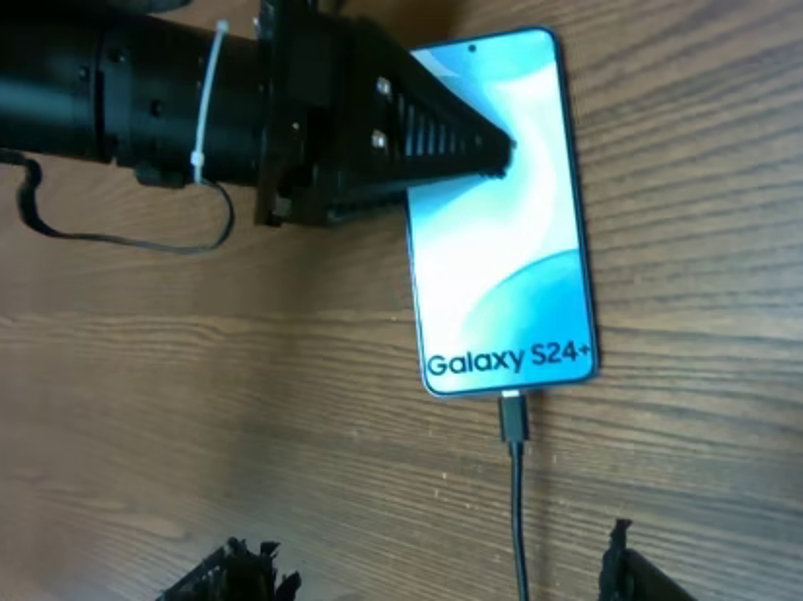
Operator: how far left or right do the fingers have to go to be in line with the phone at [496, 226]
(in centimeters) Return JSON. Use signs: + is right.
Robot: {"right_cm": 2.3}
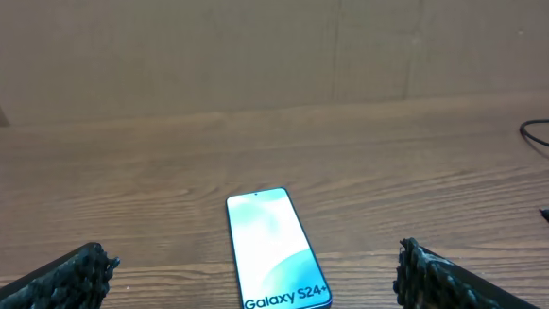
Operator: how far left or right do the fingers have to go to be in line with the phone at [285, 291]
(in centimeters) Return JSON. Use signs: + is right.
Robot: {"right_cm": 2.6}
